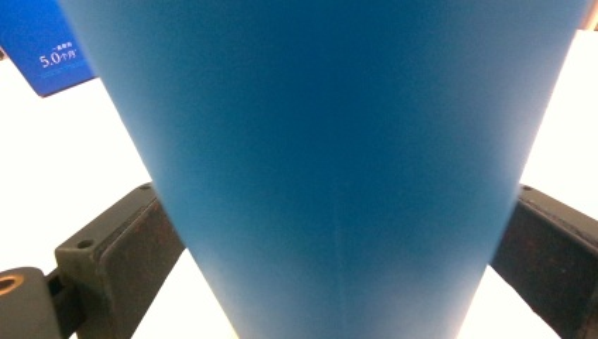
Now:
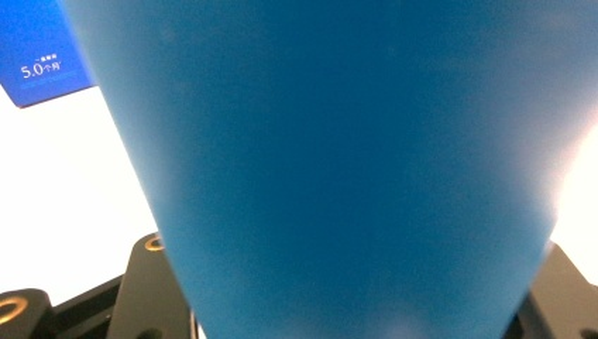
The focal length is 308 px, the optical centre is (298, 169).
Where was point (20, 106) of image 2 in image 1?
[42, 95]
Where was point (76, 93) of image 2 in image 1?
[93, 81]
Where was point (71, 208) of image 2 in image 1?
[94, 189]
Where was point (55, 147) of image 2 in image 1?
[77, 133]
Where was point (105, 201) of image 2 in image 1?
[125, 181]
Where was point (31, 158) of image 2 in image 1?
[55, 144]
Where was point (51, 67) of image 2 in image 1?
[67, 55]
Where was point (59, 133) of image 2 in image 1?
[80, 119]
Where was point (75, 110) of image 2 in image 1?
[93, 97]
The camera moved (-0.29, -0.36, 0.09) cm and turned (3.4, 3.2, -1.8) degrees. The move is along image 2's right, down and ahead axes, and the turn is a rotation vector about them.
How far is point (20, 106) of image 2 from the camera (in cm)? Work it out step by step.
Match in image 1: (42, 95)
Lens distortion: small
Corrected for the turn = (42, 95) rotated by (-3.4, -3.2, 1.8) degrees = (18, 102)
Disparity in y = 102 - 106 = -4 px, too small to triangulate
Depth ~ 30.3 cm
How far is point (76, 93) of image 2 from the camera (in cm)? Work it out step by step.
Match in image 1: (93, 81)
Lens distortion: small
Corrected for the turn = (93, 81) rotated by (-3.4, -3.2, 1.8) degrees = (73, 91)
Disparity in x = 73 - 76 = -3 px, too small to triangulate
Depth ~ 32.7 cm
